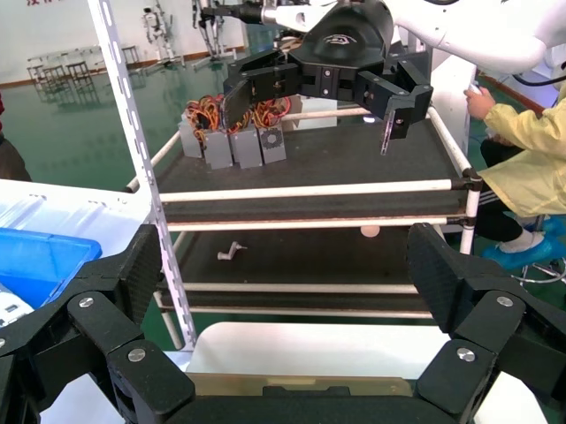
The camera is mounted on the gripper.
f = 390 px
If you measured from the camera, how much farther would the spot at <526, 251> be than the spot at <129, 117> in cm? Leave out the unit.

119

What is the distance between the camera and the spot at <61, 49> in cm? Leave out the unit.

526

Tell me the distance from the camera to the spot at <264, 180>. Answer in cm. Leave out the unit.

134

